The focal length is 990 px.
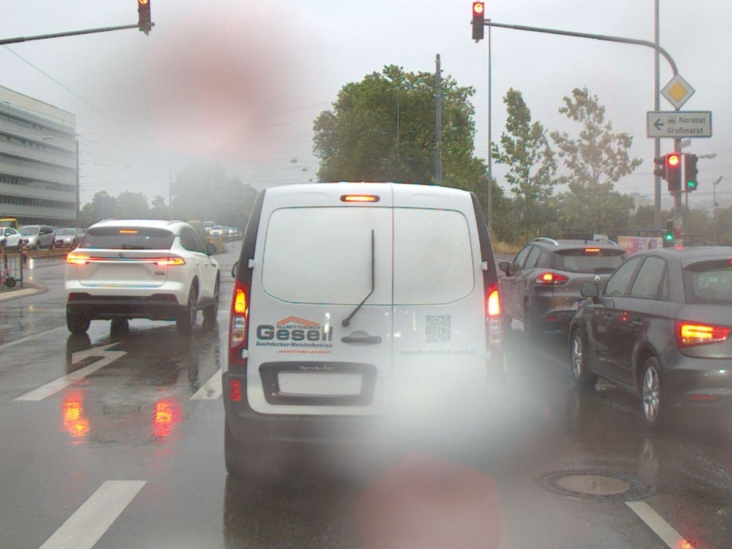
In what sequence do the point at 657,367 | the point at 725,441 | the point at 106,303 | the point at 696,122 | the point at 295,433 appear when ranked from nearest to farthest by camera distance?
the point at 295,433
the point at 725,441
the point at 657,367
the point at 106,303
the point at 696,122

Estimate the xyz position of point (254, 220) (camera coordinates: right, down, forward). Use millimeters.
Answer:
(-656, -308, 5832)

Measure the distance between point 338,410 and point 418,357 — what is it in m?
0.55

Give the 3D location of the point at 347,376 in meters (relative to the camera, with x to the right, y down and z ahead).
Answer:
(-0.11, 0.56, 5.70)

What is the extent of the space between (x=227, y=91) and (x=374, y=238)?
119cm

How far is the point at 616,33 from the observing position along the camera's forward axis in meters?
22.9

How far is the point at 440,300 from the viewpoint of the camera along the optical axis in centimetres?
578

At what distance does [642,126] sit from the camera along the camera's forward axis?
22.9 metres

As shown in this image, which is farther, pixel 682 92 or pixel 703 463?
pixel 682 92

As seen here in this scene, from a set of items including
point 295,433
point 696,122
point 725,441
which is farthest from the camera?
point 696,122

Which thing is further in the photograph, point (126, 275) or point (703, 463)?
point (126, 275)

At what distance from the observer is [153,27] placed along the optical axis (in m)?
22.8

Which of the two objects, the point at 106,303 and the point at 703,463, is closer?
the point at 703,463

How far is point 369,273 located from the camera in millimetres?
5762

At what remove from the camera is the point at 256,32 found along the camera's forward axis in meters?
5.70

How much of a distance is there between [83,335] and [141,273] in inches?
49.6

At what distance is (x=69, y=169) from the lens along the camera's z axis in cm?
1395

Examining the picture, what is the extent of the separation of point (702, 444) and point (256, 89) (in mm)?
4166

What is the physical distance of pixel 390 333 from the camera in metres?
5.76

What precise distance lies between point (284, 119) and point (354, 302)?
1101mm

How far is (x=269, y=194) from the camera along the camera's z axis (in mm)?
5833

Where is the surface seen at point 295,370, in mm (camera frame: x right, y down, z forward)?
(-407, 529, 5766)

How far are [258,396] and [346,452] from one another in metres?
0.60
